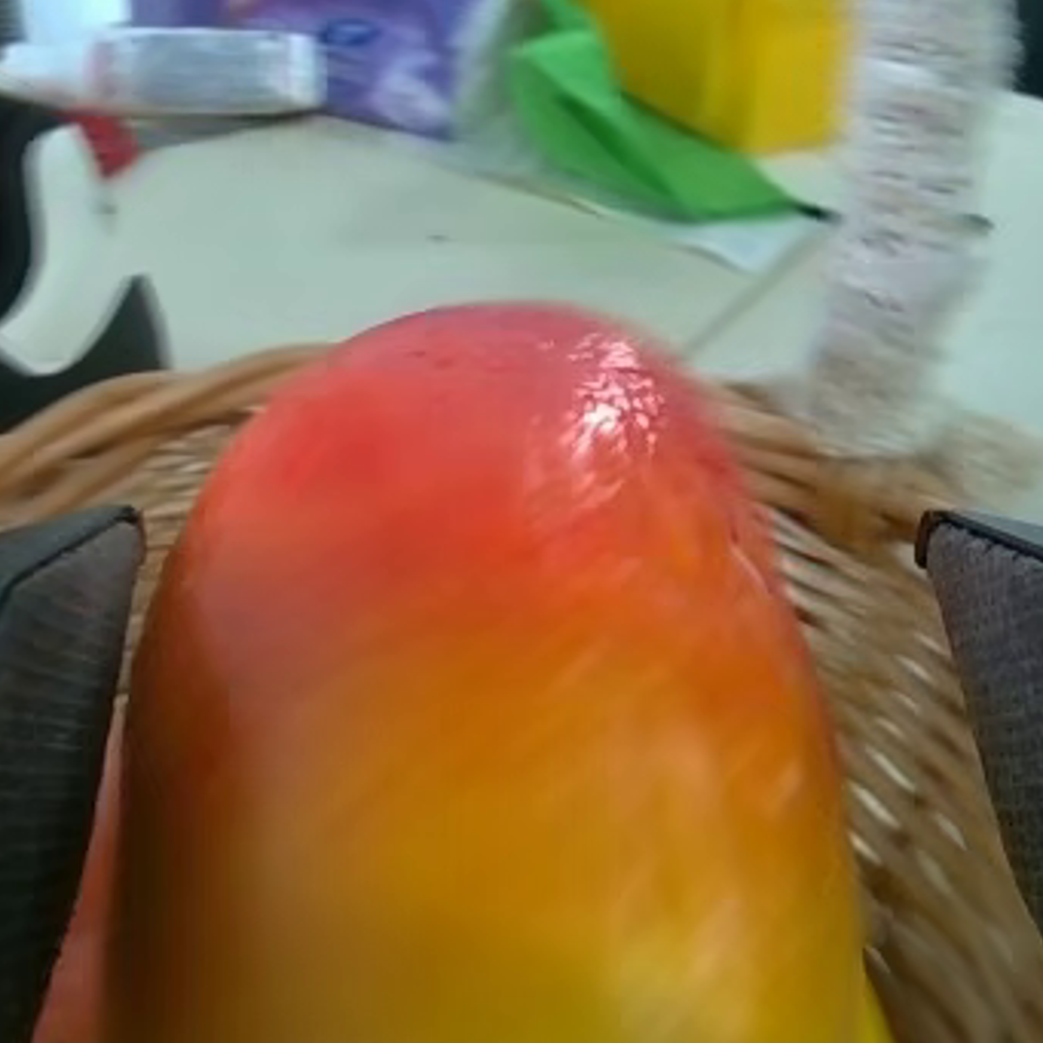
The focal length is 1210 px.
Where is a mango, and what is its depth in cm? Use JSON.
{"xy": [481, 909], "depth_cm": 7.1}
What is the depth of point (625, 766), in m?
0.076
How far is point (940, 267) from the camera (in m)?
0.159
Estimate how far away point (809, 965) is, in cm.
7.6
